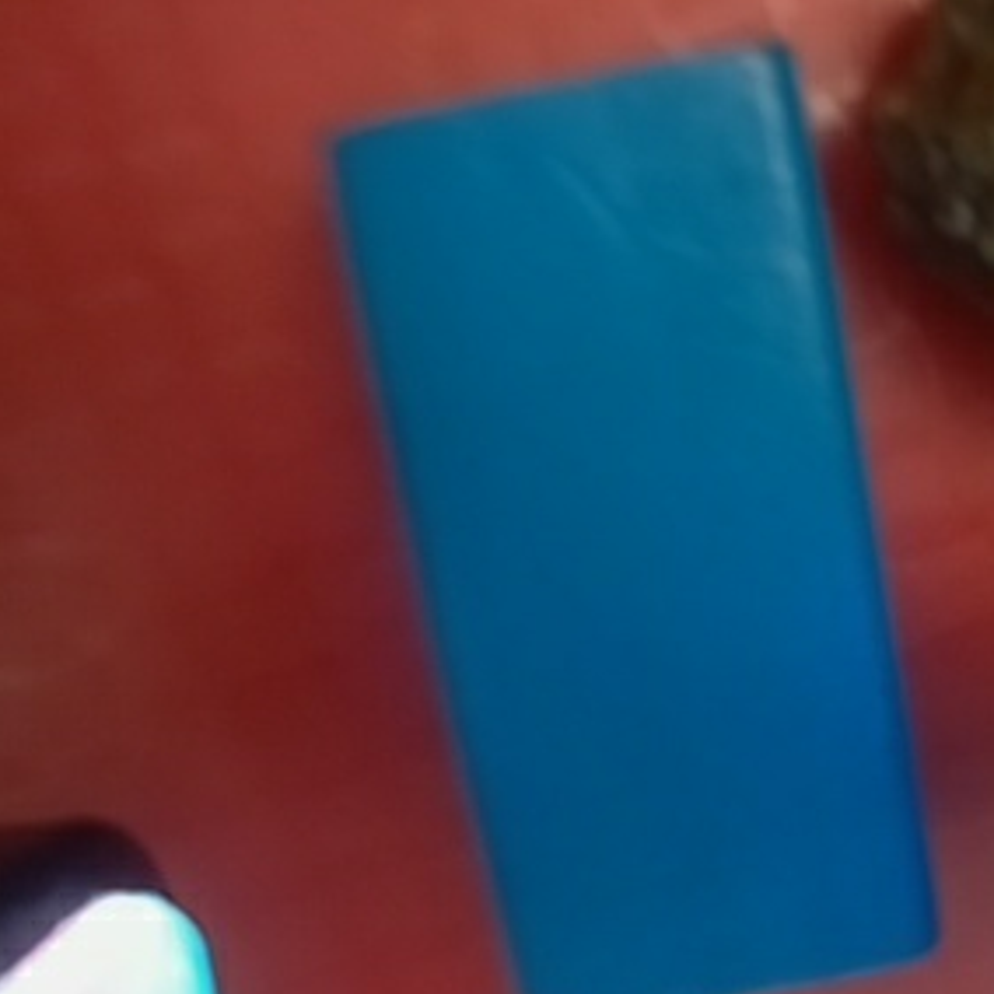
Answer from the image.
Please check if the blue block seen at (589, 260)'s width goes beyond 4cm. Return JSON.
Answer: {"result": false}
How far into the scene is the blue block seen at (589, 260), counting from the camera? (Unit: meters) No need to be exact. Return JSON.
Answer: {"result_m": 0.07}
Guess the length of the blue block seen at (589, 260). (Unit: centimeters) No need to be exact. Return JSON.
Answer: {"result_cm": 6}
